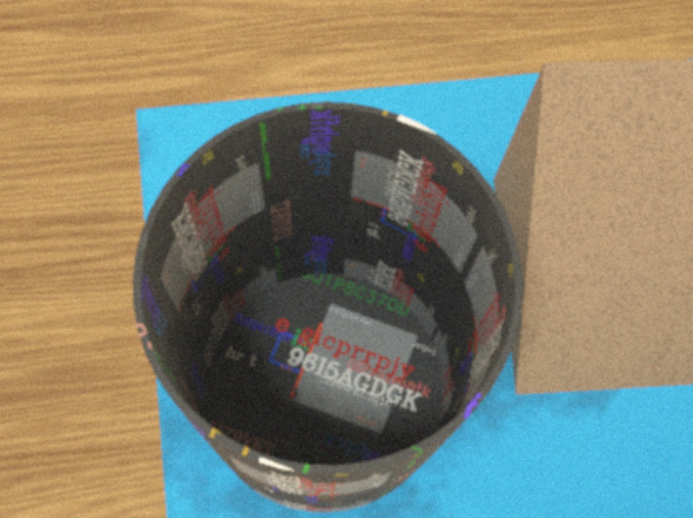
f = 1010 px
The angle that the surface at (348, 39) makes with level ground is 0°.
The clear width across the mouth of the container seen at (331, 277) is 10.6 cm.
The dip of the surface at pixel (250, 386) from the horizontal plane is 0°.
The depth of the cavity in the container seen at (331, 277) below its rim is 16.6 cm.
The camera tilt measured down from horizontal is 72°.
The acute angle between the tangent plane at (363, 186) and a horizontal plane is 90°.
